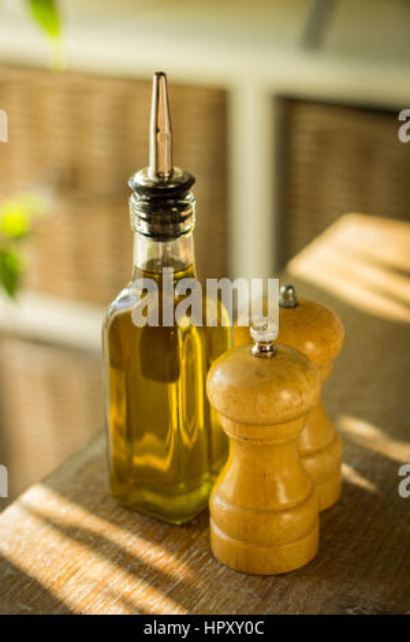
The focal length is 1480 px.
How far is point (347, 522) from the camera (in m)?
0.817
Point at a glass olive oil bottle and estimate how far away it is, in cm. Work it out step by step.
Location: (160, 351)
Edge pixels: (160, 73), (164, 519)
Size in pixels = √((164 - 160)² + (519 - 73)²) = 446 px
Physical size ≈ 24.2 cm
Depth = focal length × physical size / size in pixels = 1480 × 24.2 / 446 = 80.3 cm
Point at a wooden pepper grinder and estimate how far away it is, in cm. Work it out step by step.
Location: (264, 456)
Edge pixels: (264, 323), (264, 574)
Size in pixels = 574 - 323 = 251 px
Physical size ≈ 12.9 cm
Depth = focal length × physical size / size in pixels = 1480 × 12.9 / 251 = 76.1 cm
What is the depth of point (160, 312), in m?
0.787
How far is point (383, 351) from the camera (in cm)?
100.3
